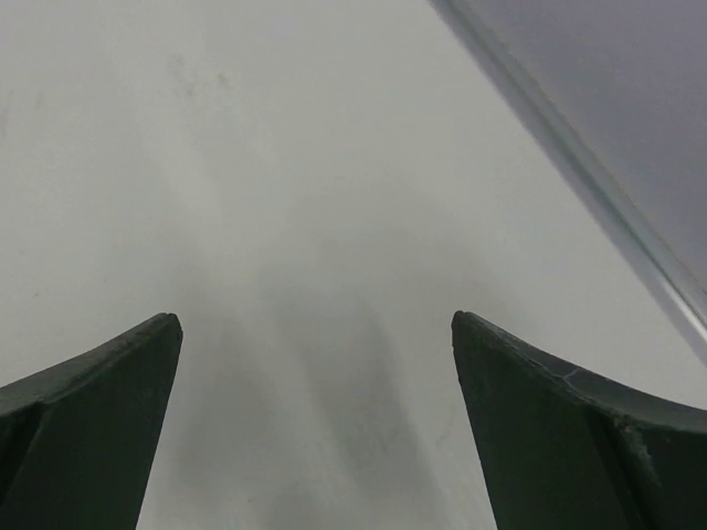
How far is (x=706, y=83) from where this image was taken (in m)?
0.270

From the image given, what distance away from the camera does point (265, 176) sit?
0.759ft

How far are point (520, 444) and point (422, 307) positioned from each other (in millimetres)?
118

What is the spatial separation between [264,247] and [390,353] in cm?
7.3

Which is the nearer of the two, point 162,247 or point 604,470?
point 604,470

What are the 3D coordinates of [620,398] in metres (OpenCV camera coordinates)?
(0.045, 0.023, 0.084)

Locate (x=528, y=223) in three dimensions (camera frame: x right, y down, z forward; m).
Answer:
(0.089, -0.021, 0.251)

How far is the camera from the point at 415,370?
0.205 metres

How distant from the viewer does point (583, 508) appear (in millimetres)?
79

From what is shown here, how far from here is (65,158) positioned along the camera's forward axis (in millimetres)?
213

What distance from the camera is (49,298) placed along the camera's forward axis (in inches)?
7.28

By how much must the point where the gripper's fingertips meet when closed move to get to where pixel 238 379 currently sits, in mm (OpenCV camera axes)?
(-33, 28, 38)

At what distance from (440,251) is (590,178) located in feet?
0.427

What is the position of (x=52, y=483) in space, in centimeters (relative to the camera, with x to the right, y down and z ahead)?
(-5.0, 3.6, 7.5)

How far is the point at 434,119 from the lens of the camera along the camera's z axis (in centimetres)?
27.0

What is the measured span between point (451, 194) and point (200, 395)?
15.5 cm

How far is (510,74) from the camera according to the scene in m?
0.324

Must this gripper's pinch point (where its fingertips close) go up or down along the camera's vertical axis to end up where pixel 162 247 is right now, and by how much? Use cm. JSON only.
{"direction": "up", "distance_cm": 2.5}

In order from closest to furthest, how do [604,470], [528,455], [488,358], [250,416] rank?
[604,470] < [528,455] < [488,358] < [250,416]

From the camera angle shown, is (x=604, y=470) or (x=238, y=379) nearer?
(x=604, y=470)

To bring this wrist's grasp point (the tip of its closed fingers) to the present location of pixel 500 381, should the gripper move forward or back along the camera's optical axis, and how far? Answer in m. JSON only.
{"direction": "back", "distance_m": 0.037}

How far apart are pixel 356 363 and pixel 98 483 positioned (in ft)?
0.396

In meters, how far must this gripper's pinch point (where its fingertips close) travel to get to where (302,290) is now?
0.062

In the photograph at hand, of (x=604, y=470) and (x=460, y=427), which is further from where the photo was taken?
(x=460, y=427)

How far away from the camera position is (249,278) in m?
0.206

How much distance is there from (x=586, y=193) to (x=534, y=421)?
22.4 centimetres

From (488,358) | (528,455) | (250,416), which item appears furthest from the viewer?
(250,416)
